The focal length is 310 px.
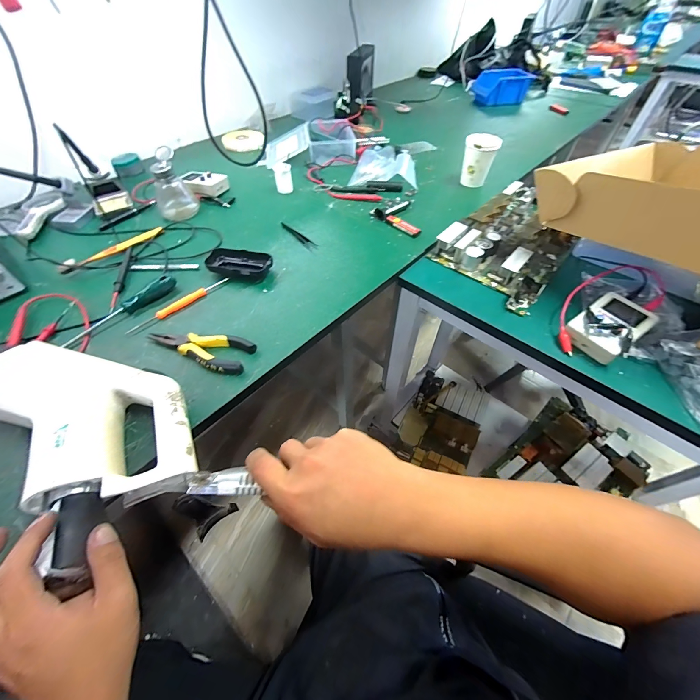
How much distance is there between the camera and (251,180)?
755 mm

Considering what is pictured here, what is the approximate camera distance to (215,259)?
0.539 m

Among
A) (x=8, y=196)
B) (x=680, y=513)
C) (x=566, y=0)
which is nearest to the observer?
(x=8, y=196)

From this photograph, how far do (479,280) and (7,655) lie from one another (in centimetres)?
63.5

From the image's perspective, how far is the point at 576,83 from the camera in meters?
1.358

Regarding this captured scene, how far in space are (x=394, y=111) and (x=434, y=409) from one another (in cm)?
106.0

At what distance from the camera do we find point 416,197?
0.711 m

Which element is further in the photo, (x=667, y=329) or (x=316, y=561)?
(x=316, y=561)

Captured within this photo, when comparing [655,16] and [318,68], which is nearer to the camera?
[318,68]

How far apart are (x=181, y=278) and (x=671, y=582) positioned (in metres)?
0.632

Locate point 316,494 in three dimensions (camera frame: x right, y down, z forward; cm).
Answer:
(-2.3, 9.9, 21.4)

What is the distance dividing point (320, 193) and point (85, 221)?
0.491 metres

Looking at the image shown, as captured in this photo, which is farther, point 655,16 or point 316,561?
point 655,16

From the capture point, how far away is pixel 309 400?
1.235 metres

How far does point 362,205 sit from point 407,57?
124.9 cm

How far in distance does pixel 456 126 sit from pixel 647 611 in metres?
1.300

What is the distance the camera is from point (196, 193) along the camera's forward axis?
2.231 feet

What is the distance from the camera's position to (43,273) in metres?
0.557

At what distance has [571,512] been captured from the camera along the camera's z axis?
208 millimetres

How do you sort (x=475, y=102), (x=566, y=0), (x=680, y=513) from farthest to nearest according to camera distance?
(x=566, y=0) → (x=475, y=102) → (x=680, y=513)

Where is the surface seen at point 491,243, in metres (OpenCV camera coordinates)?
(0.245, -0.186, 0.539)

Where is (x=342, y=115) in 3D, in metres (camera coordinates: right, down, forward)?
(-0.024, -0.720, 0.953)

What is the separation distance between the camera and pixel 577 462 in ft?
2.526
